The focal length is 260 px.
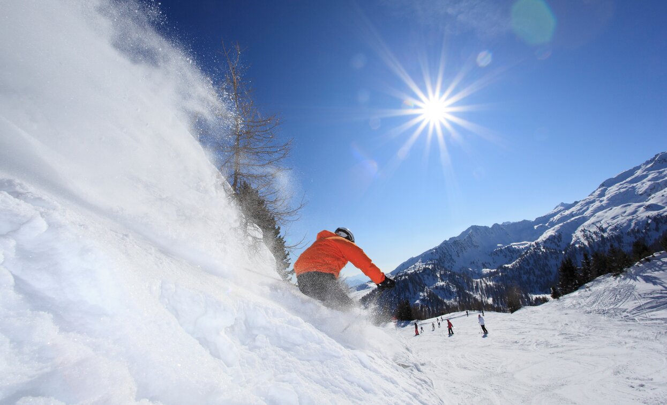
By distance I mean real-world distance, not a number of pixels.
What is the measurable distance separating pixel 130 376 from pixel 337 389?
176cm

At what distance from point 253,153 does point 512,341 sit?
53.9ft

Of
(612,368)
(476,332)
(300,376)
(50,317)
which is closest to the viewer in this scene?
(50,317)

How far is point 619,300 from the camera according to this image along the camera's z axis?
20.9 m

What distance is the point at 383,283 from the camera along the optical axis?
4516 millimetres

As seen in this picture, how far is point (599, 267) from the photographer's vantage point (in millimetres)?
45594

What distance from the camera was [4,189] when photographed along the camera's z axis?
188 cm

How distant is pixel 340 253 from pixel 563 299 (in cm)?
3479

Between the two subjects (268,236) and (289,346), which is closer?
(289,346)

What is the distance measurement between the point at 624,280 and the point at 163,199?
123ft

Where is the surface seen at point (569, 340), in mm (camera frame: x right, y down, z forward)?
(11648, 6803, 12633)

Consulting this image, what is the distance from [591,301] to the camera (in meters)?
23.0

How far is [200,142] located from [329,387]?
29.8 feet

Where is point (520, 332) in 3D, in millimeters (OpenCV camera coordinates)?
(12078, 8375, 16516)

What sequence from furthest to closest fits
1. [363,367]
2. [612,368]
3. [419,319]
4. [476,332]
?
[419,319] > [476,332] > [612,368] > [363,367]

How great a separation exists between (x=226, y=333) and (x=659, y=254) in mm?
43673

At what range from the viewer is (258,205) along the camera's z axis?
992 centimetres

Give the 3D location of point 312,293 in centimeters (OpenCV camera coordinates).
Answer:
(-38, 162, 456)

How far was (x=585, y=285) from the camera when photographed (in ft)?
95.8

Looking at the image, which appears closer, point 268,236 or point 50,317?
point 50,317

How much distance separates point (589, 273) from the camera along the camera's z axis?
4916 centimetres

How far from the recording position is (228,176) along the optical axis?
9.98m

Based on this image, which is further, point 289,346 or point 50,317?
point 289,346
